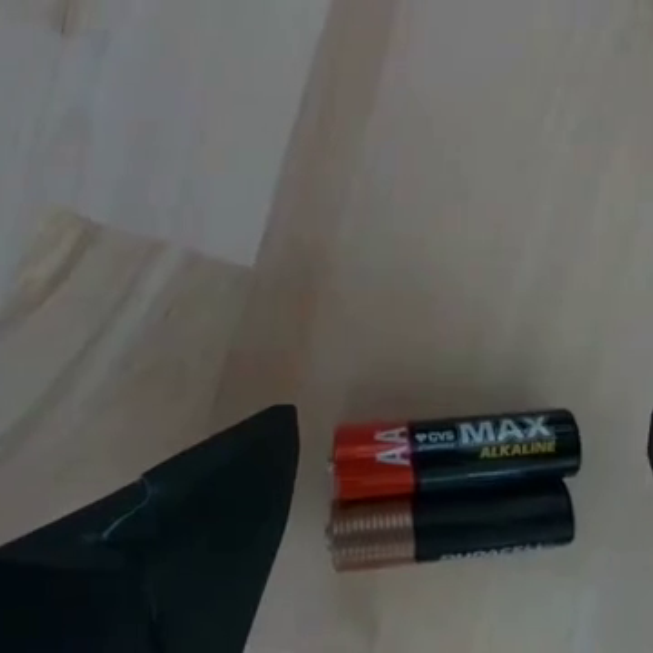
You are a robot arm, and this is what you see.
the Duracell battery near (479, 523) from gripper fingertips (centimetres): 1.9
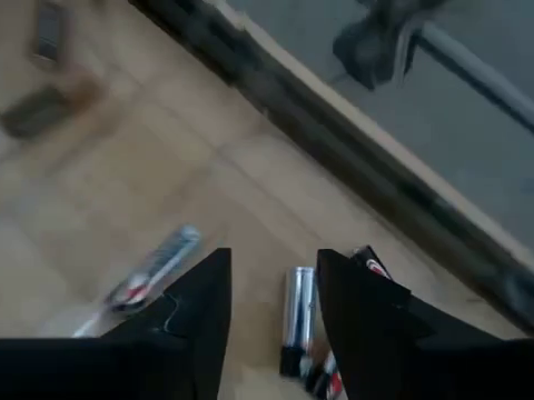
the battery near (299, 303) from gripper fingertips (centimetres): 7.1
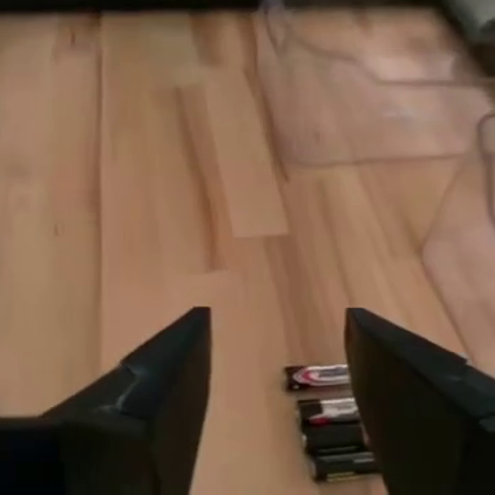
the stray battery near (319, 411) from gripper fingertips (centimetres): 15.8
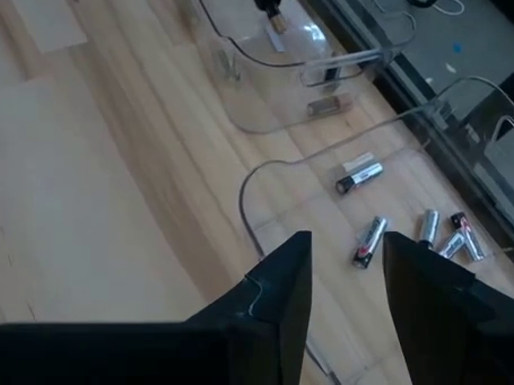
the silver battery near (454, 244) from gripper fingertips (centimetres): 27.6
